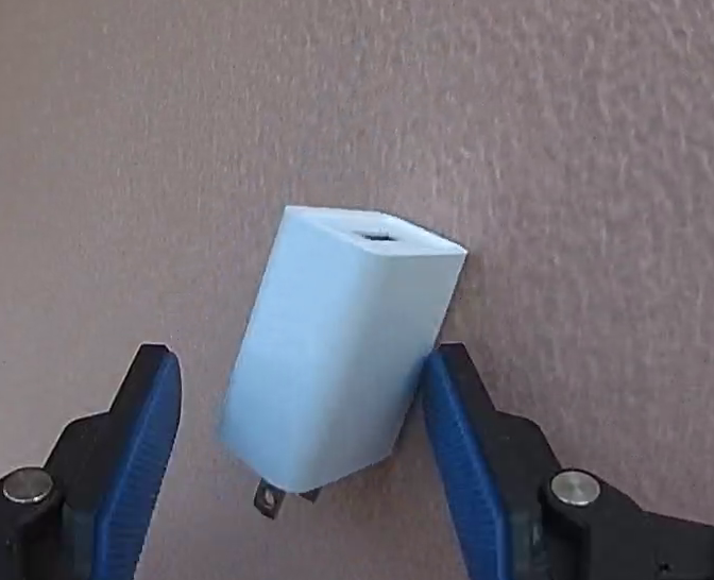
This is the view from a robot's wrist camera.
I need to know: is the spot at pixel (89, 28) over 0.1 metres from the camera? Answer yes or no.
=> Yes
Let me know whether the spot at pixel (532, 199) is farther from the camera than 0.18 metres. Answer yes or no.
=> No
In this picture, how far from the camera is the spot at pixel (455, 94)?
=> 0.124 metres
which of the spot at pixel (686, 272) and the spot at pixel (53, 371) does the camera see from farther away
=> The spot at pixel (53, 371)
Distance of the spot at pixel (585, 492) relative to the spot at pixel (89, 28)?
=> 0.213 metres
